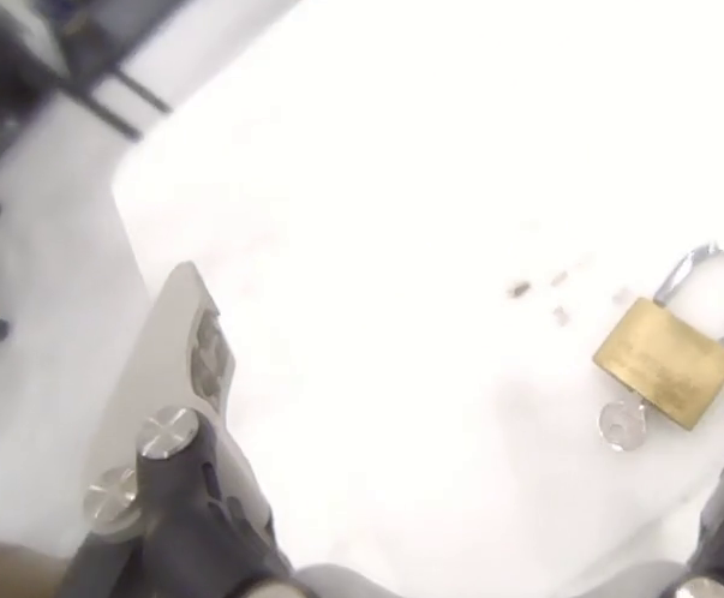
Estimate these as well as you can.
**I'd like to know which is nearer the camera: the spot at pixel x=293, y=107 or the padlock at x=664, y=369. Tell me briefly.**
The padlock at x=664, y=369 is nearer.

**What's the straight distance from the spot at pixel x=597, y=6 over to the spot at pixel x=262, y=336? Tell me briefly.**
Around 267 millimeters, point to point.

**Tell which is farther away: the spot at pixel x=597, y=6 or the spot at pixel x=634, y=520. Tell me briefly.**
The spot at pixel x=597, y=6 is deeper.

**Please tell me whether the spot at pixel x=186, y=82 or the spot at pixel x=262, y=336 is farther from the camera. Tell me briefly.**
The spot at pixel x=186, y=82 is the more distant one.

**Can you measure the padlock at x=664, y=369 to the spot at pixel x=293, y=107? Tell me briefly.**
roughly 304 millimeters

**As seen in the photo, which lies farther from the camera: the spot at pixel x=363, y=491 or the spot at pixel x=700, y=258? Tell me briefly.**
The spot at pixel x=363, y=491, I'd say.

